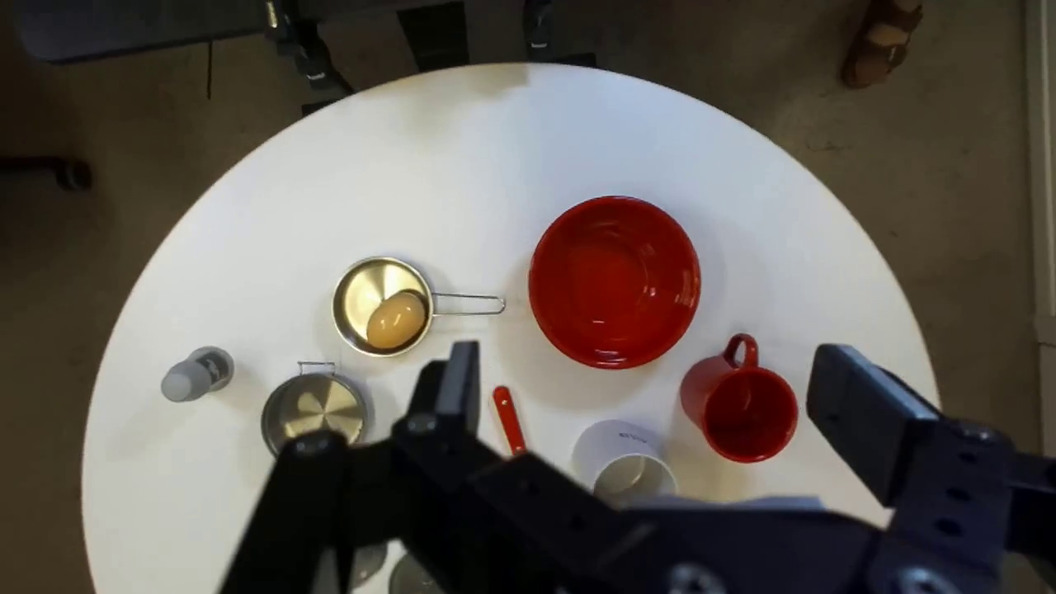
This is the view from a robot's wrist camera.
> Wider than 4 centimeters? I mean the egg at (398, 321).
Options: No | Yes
Yes
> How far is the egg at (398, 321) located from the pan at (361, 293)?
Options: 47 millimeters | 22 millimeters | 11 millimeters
47 millimeters
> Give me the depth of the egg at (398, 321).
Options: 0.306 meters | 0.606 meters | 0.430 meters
0.606 meters
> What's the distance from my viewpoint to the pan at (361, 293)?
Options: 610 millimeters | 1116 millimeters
610 millimeters
